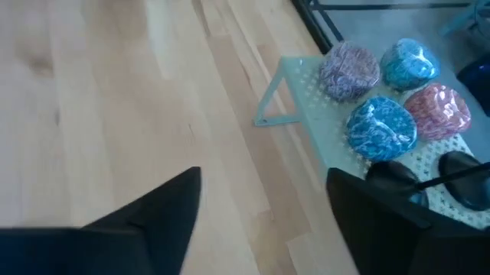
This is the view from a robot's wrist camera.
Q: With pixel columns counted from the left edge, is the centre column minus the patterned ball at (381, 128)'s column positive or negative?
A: negative
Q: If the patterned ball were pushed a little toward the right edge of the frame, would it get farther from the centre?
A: yes
